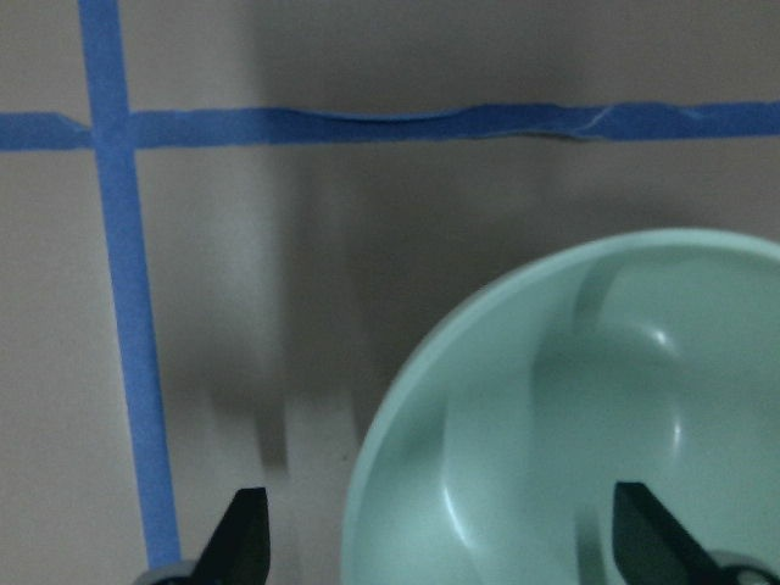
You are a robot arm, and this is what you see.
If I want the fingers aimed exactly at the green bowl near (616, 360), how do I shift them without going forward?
Right: 53 mm, up: 37 mm.
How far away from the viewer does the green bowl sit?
167 mm.
